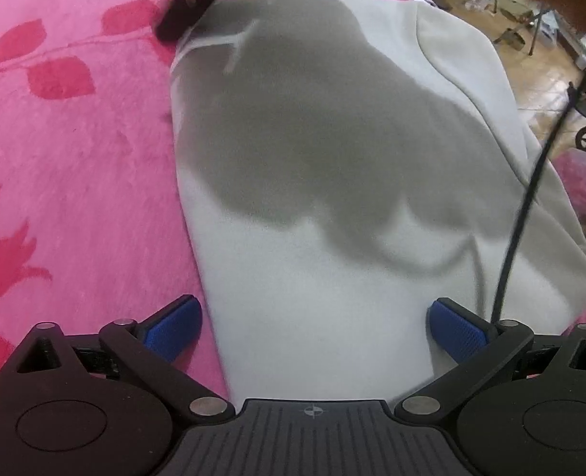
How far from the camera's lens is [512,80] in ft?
4.46

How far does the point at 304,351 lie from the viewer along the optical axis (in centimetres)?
12.8

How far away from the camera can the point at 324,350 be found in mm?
129

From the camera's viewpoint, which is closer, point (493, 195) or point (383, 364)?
point (383, 364)

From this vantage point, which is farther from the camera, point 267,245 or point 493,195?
point 493,195

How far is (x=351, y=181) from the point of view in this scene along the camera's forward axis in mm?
147

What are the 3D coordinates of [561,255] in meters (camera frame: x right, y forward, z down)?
(0.160, 0.172, 0.013)

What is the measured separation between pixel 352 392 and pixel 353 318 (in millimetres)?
29

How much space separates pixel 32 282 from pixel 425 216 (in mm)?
185

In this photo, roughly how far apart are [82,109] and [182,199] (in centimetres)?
10.0

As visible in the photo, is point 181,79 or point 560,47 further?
point 560,47

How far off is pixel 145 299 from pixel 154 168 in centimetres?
6.7

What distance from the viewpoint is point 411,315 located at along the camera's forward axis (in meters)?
0.14

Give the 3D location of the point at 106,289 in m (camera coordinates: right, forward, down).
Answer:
(-0.084, 0.146, 0.024)

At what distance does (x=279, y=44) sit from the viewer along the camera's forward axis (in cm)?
15.4

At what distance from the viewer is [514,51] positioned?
1519 mm

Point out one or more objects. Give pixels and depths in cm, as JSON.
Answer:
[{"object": "pink floral blanket", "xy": [48, 133], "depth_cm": 16.4}, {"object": "pale grey-white garment", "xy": [324, 170], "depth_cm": 14.5}]

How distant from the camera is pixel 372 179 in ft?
0.49
